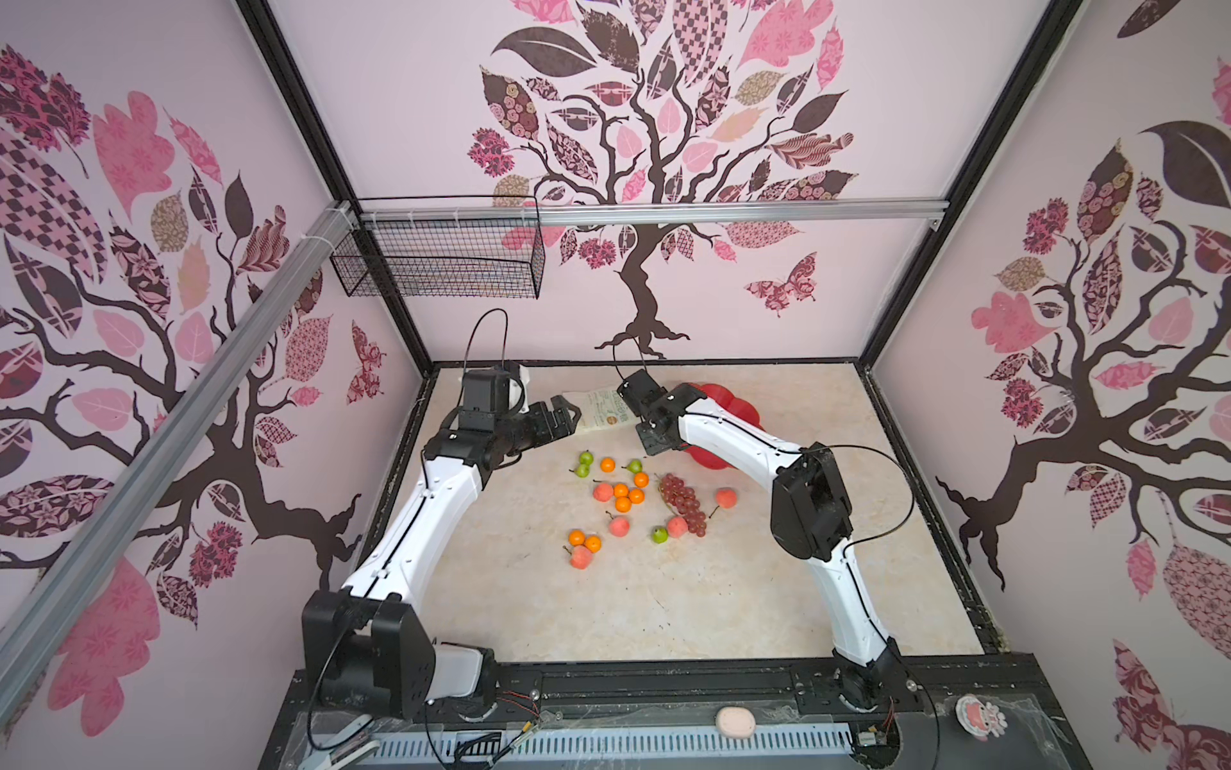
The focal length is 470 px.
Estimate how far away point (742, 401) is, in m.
1.112
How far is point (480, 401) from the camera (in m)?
0.619
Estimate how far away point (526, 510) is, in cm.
97.1
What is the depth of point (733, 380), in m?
1.195
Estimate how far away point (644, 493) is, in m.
0.985
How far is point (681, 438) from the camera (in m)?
0.717
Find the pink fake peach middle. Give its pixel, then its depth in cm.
(619, 526), 90.6 cm
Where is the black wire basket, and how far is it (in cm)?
(374, 265), 97.5 cm
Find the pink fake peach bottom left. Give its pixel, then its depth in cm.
(581, 557), 86.7 cm
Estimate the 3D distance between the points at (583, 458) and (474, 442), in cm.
46.2
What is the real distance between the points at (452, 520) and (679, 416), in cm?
33.8
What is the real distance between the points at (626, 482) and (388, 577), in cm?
62.0
